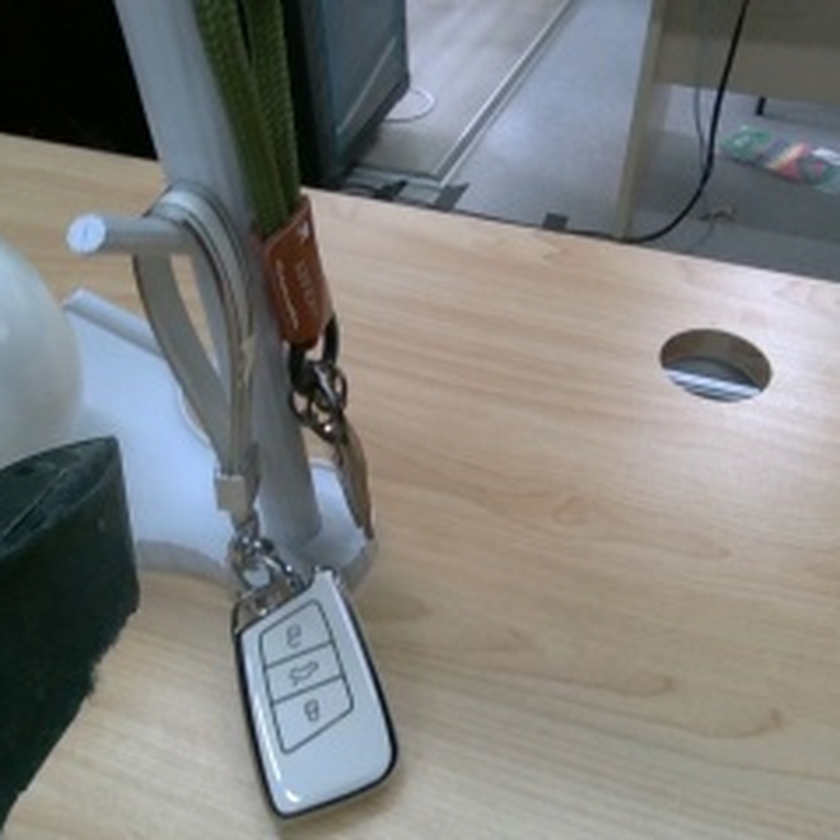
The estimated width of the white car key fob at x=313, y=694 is 3 cm.
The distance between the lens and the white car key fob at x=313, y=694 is 21 cm.
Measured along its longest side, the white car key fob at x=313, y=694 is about 5 cm.
